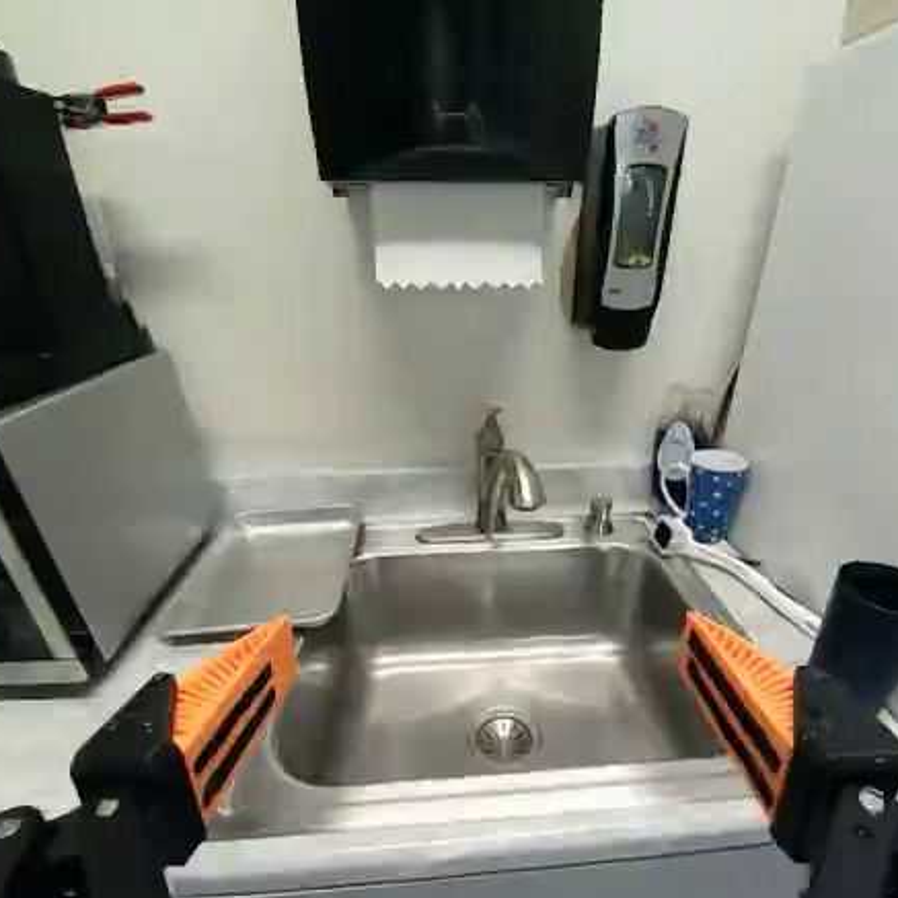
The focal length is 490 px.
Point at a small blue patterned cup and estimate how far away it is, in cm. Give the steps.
Location: (718, 473)
Edge pixels: (687, 488), (738, 503)
Size in the image = sqrt((738 - 687)^2 + (503 - 488)^2) = 53 px
Physical size ≈ 8.2 cm
Distance = focal length * physical size / size in the image = 490 * 8.2 / 53 = 75.8 cm
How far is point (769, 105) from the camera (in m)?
0.671
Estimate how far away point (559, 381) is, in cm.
85.9
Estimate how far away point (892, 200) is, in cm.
51.2
